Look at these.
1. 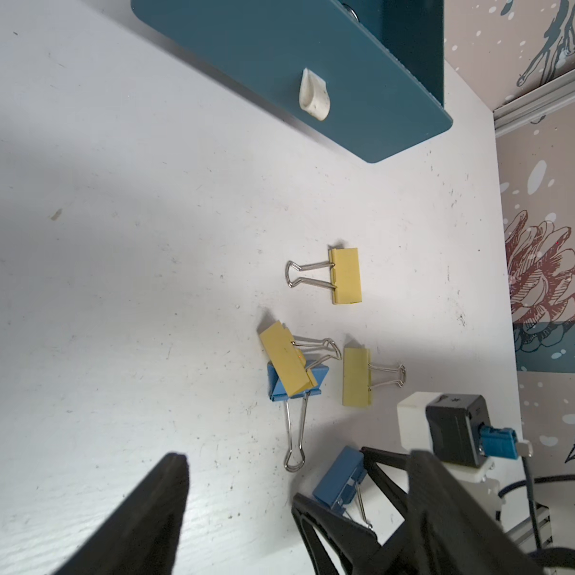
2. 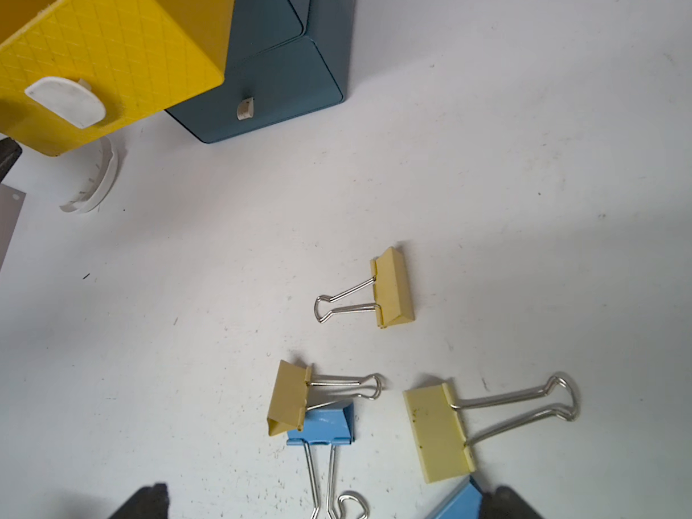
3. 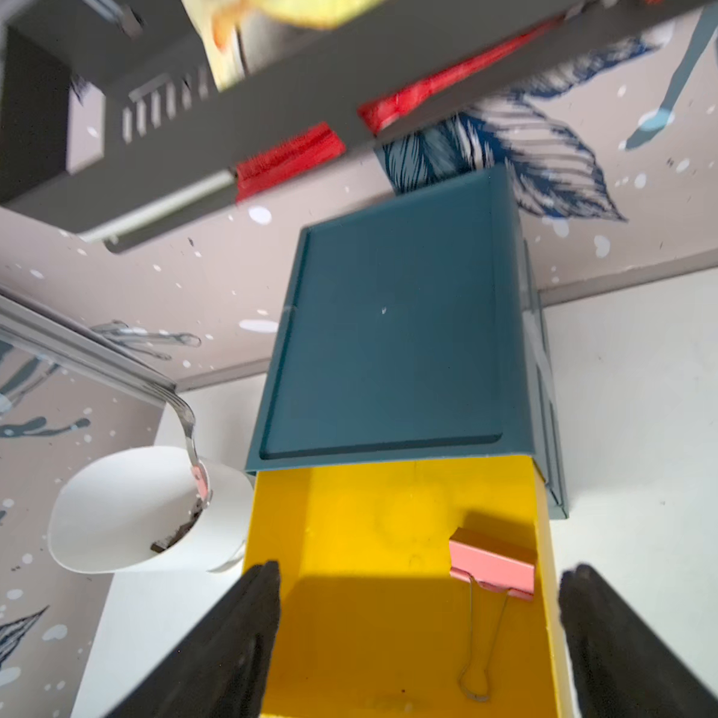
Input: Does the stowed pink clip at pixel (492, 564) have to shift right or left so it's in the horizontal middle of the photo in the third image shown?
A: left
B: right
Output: A
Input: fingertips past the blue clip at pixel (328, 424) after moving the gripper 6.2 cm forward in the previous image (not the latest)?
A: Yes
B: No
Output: B
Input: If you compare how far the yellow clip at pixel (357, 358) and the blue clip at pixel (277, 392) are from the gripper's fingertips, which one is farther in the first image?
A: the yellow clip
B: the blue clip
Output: A
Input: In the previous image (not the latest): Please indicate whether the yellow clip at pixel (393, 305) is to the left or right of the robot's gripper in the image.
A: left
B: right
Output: B
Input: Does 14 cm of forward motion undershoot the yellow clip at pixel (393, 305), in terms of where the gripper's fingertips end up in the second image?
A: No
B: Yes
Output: B
